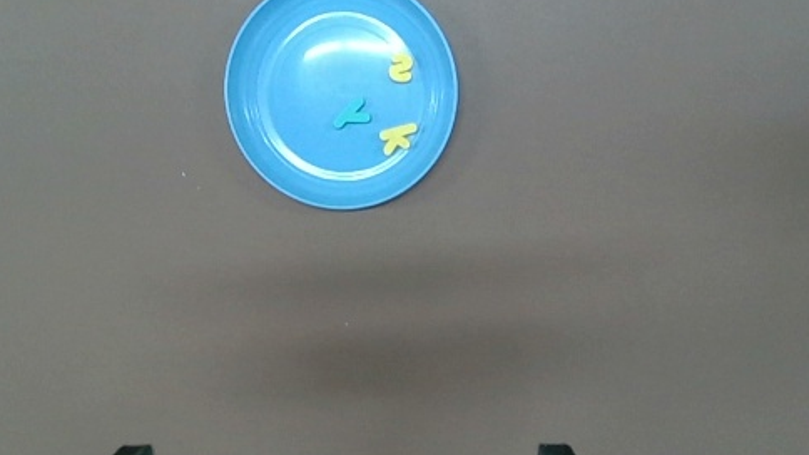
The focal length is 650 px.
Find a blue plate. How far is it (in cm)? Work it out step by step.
Position in the image: (341, 81)
Endpoints: (226, 90), (457, 90)
Span in the image = 457 - 226 = 231 px
Actual span ≈ 19.6 cm
Depth = focal length * actual span / span in the image = 650 * 19.6 / 231 = 55.2 cm
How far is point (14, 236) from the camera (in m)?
0.60
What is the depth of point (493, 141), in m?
0.57
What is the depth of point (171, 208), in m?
0.59
